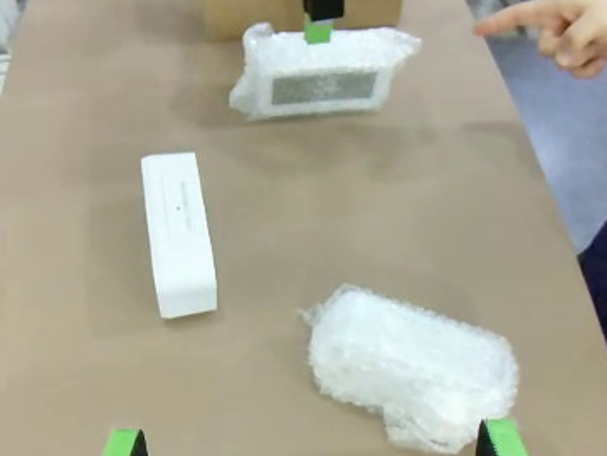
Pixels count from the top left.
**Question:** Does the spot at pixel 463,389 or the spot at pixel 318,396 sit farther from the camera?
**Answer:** spot at pixel 318,396

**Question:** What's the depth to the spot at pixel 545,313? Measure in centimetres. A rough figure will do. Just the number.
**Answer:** 54

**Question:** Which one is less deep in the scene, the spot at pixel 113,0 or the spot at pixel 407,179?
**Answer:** spot at pixel 407,179

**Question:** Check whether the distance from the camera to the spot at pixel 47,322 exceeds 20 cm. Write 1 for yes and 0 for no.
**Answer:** 1

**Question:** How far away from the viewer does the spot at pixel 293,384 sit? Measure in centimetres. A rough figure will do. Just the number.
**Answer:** 49

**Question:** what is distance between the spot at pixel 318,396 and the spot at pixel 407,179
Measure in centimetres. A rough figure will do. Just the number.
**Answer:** 25

